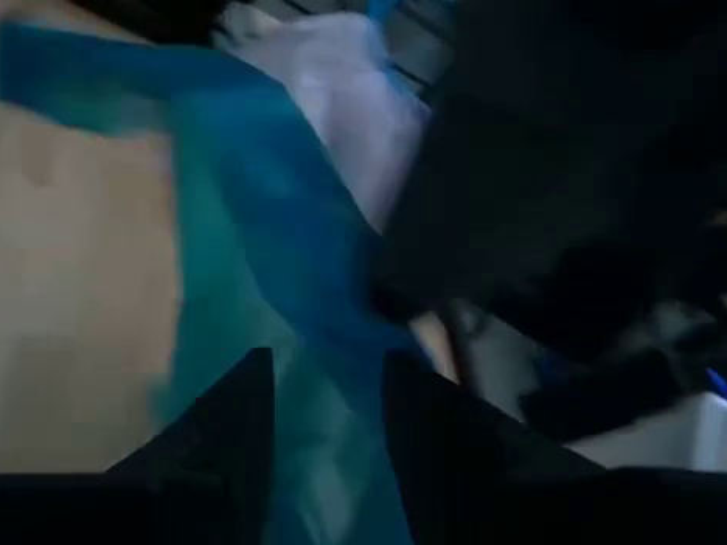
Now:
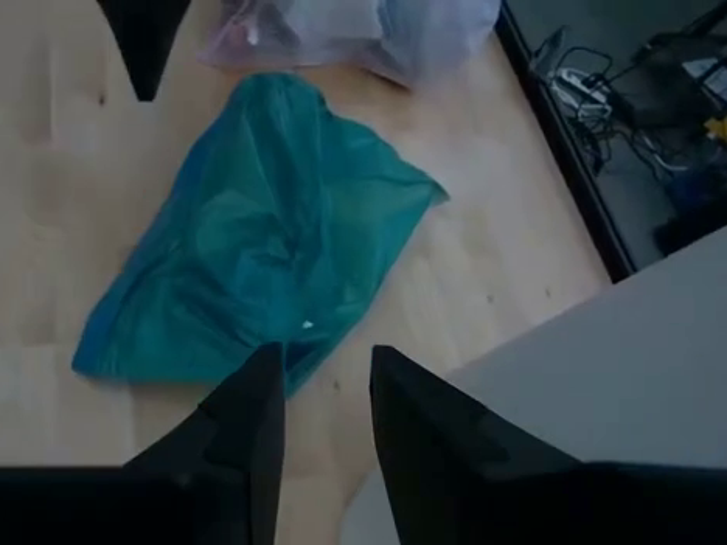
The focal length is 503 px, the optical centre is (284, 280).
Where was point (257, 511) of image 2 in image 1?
on the gripper
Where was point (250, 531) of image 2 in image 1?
on the gripper
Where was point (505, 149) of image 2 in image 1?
hidden
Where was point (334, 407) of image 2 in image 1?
hidden
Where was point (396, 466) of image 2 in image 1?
on the gripper
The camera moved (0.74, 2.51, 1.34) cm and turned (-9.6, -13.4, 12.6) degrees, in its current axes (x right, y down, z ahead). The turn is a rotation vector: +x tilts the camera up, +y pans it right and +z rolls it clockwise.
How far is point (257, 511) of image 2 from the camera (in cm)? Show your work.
In image 1: it moves with the camera, so can't triangulate
Estimated depth: about 7.0 cm
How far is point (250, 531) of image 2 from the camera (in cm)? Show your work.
In image 1: it moves with the camera, so can't triangulate
Estimated depth: about 6.5 cm
